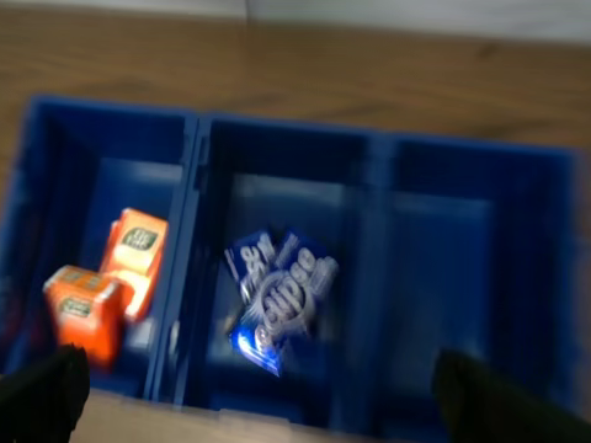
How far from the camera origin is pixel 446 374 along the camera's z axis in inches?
3.95

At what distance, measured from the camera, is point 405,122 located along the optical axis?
1.012 feet

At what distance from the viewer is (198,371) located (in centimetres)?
24.7

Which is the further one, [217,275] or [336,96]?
[336,96]

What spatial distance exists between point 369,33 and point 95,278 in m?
0.270

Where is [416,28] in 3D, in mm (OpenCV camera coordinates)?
(93, -150, 321)

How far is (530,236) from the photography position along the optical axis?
239mm

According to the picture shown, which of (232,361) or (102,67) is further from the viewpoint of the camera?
(102,67)

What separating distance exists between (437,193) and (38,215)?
254mm

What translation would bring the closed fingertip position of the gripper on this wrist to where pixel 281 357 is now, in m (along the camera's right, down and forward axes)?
(-0.002, 0.053, 0.151)

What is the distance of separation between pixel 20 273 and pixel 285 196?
0.170 meters

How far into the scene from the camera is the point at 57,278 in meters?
0.220

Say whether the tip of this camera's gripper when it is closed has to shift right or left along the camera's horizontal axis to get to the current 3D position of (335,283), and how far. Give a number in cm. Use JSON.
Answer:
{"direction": "right", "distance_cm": 3.3}

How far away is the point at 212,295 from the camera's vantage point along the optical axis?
262 mm

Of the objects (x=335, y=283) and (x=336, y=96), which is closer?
(x=335, y=283)

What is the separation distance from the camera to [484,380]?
83 millimetres

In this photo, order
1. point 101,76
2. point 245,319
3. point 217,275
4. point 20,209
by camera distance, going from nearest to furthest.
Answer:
point 20,209
point 245,319
point 217,275
point 101,76

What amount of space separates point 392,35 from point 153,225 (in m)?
0.234

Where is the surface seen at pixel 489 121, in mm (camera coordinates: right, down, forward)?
(143, -74, 311)

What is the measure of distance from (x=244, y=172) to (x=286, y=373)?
0.461 ft

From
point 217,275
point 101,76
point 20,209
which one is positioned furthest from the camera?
point 101,76

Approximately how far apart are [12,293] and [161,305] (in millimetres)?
86

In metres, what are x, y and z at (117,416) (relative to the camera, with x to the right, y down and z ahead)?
(-0.118, 0.130, 0.256)

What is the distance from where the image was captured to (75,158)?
0.806ft

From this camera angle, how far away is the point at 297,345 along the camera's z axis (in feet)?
0.869

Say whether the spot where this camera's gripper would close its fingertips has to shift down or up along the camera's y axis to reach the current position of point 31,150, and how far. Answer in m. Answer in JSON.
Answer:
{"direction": "up", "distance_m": 0.070}

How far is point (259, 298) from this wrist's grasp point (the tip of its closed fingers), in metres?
0.147
